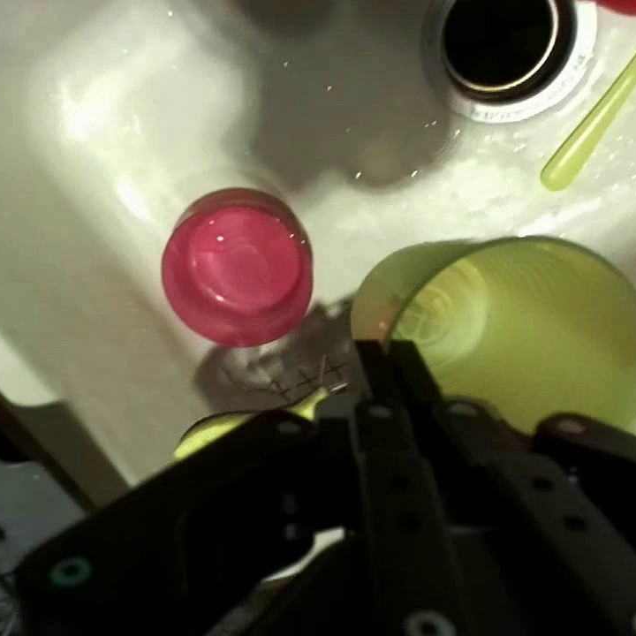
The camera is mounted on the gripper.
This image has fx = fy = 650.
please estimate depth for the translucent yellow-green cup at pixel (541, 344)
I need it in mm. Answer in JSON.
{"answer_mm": 223}
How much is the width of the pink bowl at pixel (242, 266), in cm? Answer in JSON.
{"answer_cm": 12.4}
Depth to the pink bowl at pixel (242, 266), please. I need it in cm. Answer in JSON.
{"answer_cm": 54.4}
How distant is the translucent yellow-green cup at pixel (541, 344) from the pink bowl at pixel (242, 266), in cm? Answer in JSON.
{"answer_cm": 34.4}
